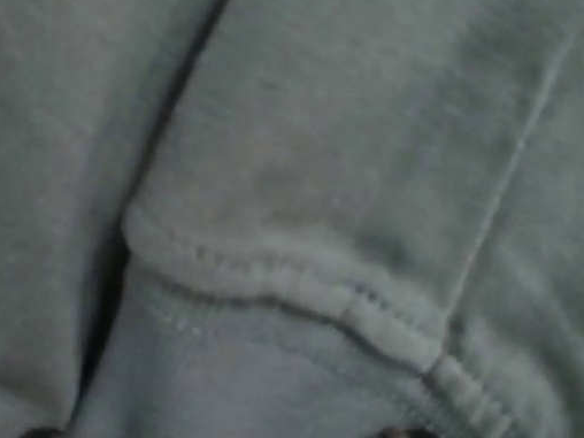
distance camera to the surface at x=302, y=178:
0.110 m.
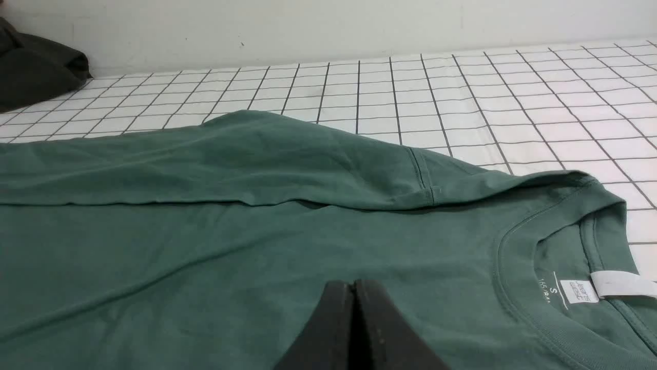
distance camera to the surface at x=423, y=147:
0.487 m.
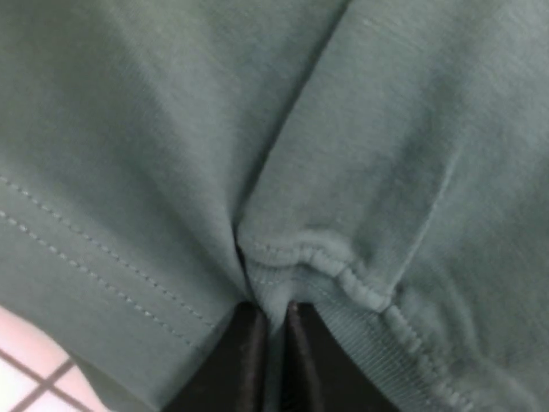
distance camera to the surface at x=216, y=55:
0.103 m.
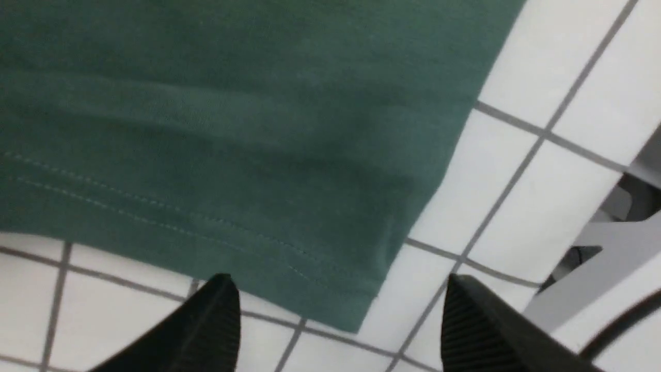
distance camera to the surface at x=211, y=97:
0.139 m.
